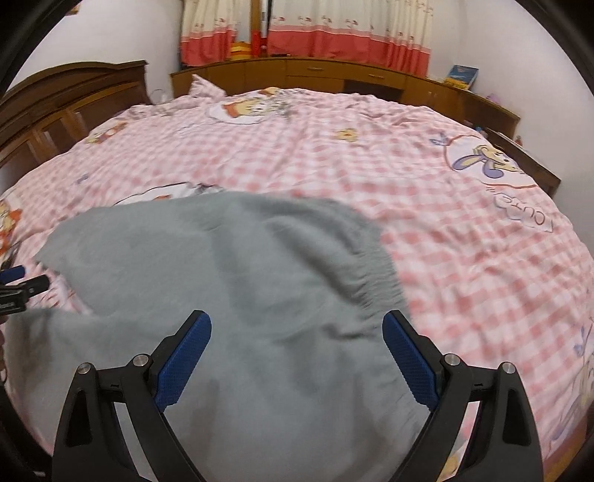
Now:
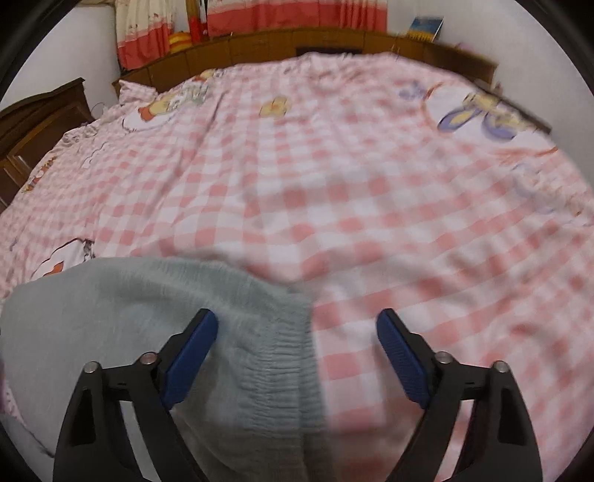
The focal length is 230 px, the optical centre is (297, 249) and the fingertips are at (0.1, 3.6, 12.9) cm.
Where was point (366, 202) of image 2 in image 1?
[405, 197]
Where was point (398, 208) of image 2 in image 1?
[422, 202]
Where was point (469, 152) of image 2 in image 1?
[468, 182]
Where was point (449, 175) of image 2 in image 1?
[452, 192]
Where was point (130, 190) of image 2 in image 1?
[248, 160]
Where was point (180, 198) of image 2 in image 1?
[295, 174]
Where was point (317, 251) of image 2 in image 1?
[383, 211]
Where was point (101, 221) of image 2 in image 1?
[227, 173]
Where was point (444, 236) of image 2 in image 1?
[445, 218]
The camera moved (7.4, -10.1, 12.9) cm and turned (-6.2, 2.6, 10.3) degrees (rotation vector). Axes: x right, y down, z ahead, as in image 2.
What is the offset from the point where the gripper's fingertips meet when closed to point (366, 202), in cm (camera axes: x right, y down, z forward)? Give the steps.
Same point in image 1: (405, 197)
Lens distortion: too large to triangulate
Depth ≈ 17.9 cm
Right of the camera ≈ 5.6 cm
Down from the camera ≈ -3.9 cm
Offset = (right, down, depth) - fingertips = (5.6, -3.9, 17.9) - (0.1, 3.6, 12.9) = (5.5, -7.5, 5.0) cm
Is that point where the fingertips would close? no
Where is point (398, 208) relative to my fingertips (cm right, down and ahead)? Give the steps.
Same point in image 1: (422, 202)
Lens distortion: too large to triangulate
Depth ≈ 17.2 cm
Right of the camera ≈ 8.2 cm
Down from the camera ≈ -3.4 cm
Offset = (right, down, depth) - fingertips = (8.2, -3.4, 17.2) - (0.1, 3.6, 12.9) = (8.1, -7.0, 4.3) cm
Is that point where the fingertips would close? no
